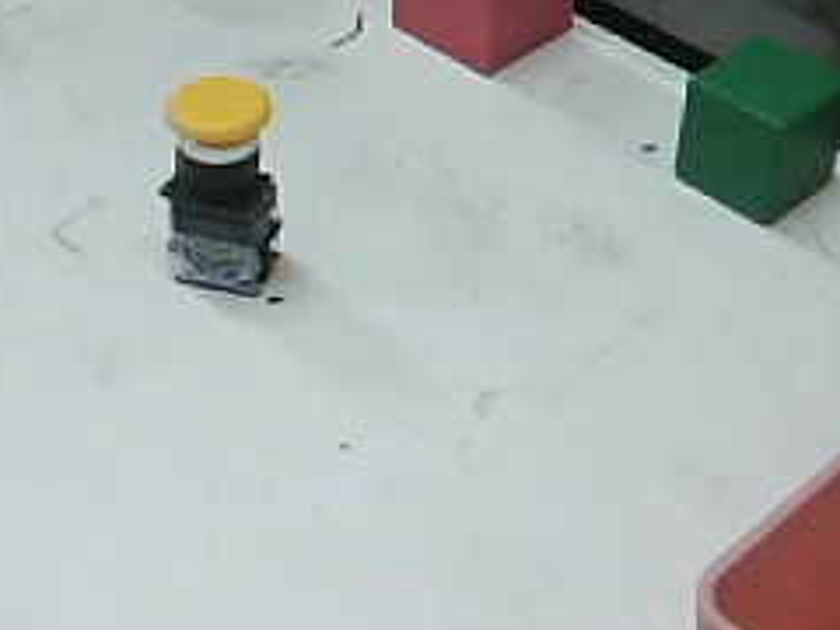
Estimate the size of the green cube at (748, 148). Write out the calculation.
True span ≈ 6.7 cm
Edge pixels: (722, 202), (797, 52)
Apparent span = √((797 − 722)² + (202 − 52)²) = 168 px
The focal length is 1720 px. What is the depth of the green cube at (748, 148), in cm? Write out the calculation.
Depth = focal length × true span / apparent span = 1720 × 6.7 / 168 = 68.6 cm
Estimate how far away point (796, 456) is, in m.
0.60
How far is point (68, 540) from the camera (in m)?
0.56
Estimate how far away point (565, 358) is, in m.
0.64
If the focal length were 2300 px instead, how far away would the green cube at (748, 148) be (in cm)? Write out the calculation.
Depth = focal length × true span / apparent span = 2300 × 6.7 / 168 = 91.7 cm
